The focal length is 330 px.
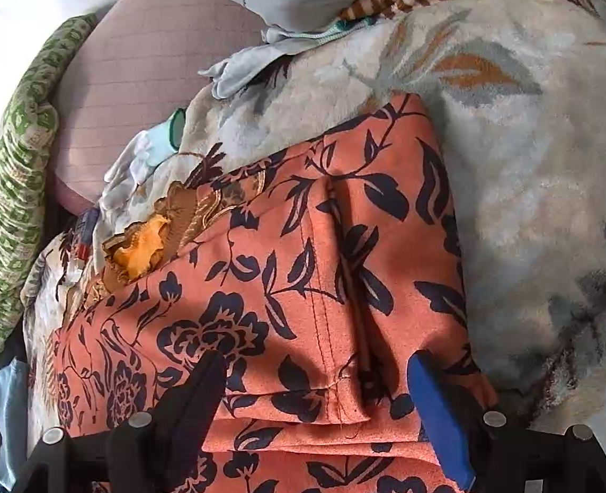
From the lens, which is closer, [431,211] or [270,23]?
[431,211]

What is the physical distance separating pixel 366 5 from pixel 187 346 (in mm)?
309

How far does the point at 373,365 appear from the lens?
13.2 centimetres

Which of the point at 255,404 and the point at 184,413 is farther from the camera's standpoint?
the point at 255,404

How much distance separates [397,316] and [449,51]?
0.569ft

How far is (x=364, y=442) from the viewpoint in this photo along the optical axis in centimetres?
11.9

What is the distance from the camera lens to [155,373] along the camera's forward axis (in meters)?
0.198

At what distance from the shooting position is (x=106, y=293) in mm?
307

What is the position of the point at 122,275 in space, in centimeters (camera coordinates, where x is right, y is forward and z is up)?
(-18.6, 29.9, -2.7)

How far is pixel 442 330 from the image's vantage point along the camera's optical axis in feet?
0.371

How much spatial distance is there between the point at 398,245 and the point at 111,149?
45.3 cm

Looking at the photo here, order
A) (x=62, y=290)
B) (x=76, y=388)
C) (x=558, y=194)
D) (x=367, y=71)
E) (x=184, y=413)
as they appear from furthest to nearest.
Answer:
(x=62, y=290)
(x=76, y=388)
(x=367, y=71)
(x=558, y=194)
(x=184, y=413)

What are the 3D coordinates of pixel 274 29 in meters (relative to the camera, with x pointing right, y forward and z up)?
(-0.030, 0.269, 0.214)

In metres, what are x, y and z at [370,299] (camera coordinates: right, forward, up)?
(0.029, 0.139, -0.023)

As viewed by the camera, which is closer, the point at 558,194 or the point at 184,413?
the point at 184,413

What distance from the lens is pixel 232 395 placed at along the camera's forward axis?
16.1cm

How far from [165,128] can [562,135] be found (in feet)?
1.235

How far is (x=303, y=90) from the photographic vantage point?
0.842 feet

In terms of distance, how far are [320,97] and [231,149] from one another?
0.090 m

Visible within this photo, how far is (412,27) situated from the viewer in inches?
7.78

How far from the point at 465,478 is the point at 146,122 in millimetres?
472

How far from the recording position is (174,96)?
1.191 feet

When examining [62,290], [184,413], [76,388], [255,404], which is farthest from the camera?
[62,290]
